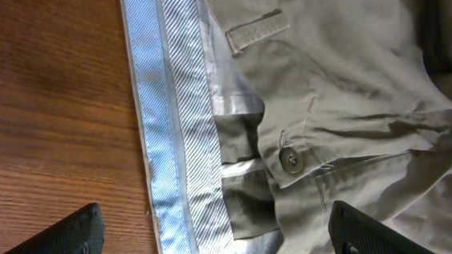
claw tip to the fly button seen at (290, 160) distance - 8.0 cm
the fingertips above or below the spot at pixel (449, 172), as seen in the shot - below
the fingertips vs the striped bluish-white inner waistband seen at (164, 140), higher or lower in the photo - lower
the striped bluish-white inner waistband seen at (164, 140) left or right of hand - left
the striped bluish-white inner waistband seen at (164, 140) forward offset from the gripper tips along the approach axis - 5.0 cm
